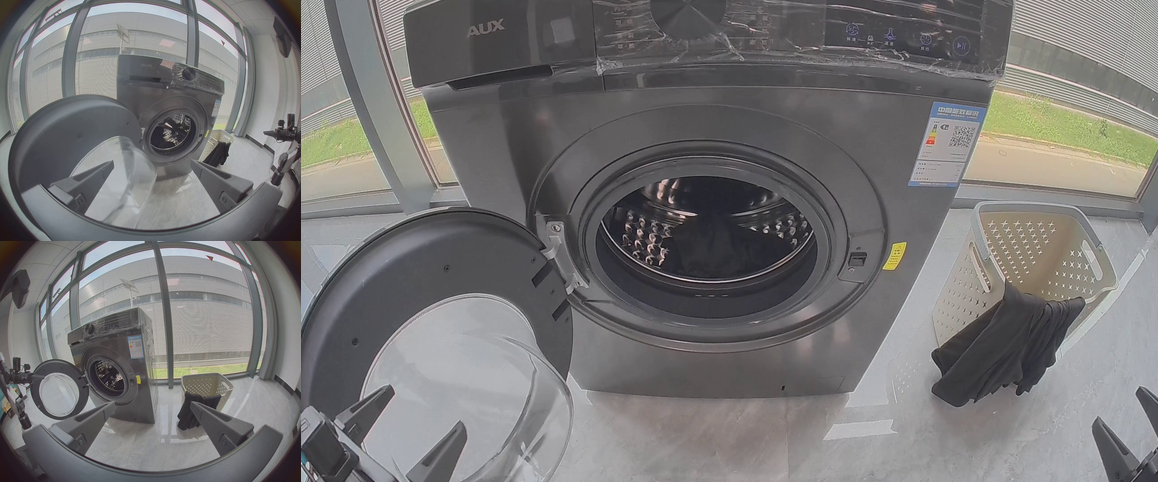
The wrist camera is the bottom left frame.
**Tell me: the spot at pixel [107, 422] or the spot at pixel [144, 433], which is nearer the camera?**
spot at pixel [144, 433]

**How far does the spot at pixel [196, 296] lie from the point of view of this shot? (in centimetres) Just the number.**
71.9

**Given the spot at pixel [116, 341] and the spot at pixel [157, 412], return the one farther from the camera.**
spot at pixel [157, 412]

**Say whether the spot at pixel [98, 383] sits closer to the lens than the spot at pixel [203, 372] does. Yes or no?**
Yes

**Next, the distance between the spot at pixel [107, 422] and the spot at pixel [203, 372]. (in centimetres) Just the number.**
133.4

**What's the distance between the spot at pixel [98, 383] and the spot at pixel [116, 341]? (in centimetres) Just the number.**
42.2

